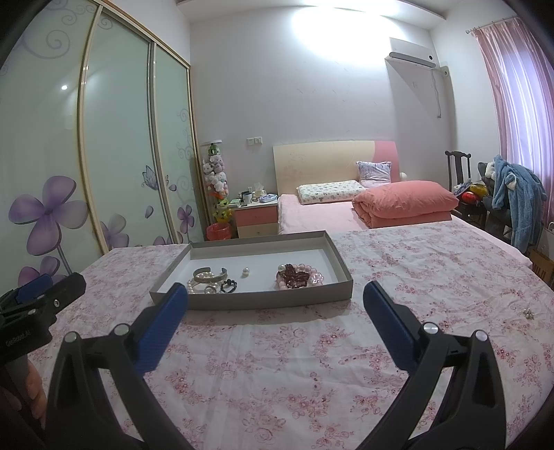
Input: Between the grey tray at 242,300 and the floral tablecloth at 312,363, what's the distance?
Output: Just about 0.136 meters.
Input: Measure the surface at 391,213 to the surface at 314,336, straight line.
Output: Just about 1.148 meters.
Input: How far into the scene is the floral tablecloth at 312,363, counting from the camera?
Output: Close to 0.197 meters.
